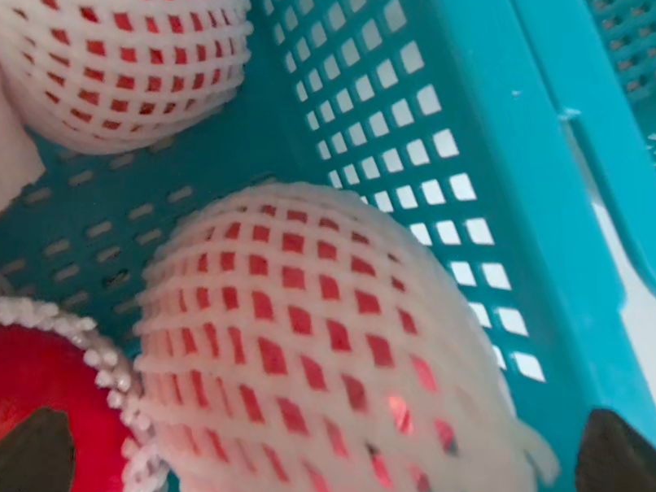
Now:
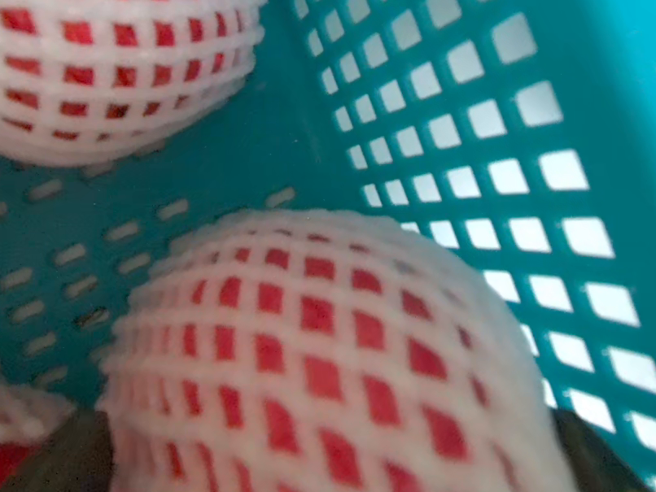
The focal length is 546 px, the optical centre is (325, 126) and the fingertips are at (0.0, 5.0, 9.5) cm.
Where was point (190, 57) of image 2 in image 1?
[197, 71]
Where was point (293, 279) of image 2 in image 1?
[278, 222]
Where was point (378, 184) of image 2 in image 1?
[339, 169]
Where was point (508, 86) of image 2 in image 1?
[411, 89]
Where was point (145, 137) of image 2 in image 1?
[162, 131]
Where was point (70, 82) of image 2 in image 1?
[120, 87]
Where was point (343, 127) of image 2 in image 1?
[313, 126]
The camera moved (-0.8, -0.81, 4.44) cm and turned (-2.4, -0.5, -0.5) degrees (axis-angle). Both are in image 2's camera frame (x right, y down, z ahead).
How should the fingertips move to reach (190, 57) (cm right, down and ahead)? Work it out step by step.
Same point in image 1: (197, 71)
Lens distortion: small, but non-square pixels can throw off triangulation
Depth by eye ~ 10.6 cm
Right of the camera = (x - centre x) * depth / focal length = (190 - 325) * 10.6 / 546 = -2.6 cm
Down from the camera = (y - centre y) * depth / focal length = (57 - 126) * 10.6 / 546 = -1.3 cm
Offset = (right, down, depth) - fingertips = (-2.6, -1.3, 10.6) - (0.0, 5.0, 9.5) = (-2.6, -6.3, 1.1) cm
Would the fingertips close on that exact spot? no
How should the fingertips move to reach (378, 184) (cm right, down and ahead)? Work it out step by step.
Same point in image 1: (339, 169)
Lens distortion: small
Without the rotation = (339, 169) rotated by (2.4, 0.5, 0.5) degrees = (343, 146)
Parallax in y = 146 - 184 = -38 px
Pixels from centre = 146 - 126 = 20 px
Depth = (focal length * move down - pixels from centre * move ahead) / parallax = (546 * (-0.81) - 20 * 4.44) / (-38) = (-442.26 - 88.8) / (-38) = -531.06 / (-38) = 14.0 cm
Right of the camera = (x - centre x) * depth / focal length = (378 - 325) * 14.0 / 546 = 1.4 cm
Down from the camera = (y - centre y) * depth / focal length = (184 - 126) * 14.0 / 546 = 1.5 cm
Offset = (right, down, depth) - fingertips = (1.4, 1.5, 14.0) - (0.0, 5.0, 9.5) = (1.4, -3.5, 4.5) cm
Would the fingertips close on that exact spot? no
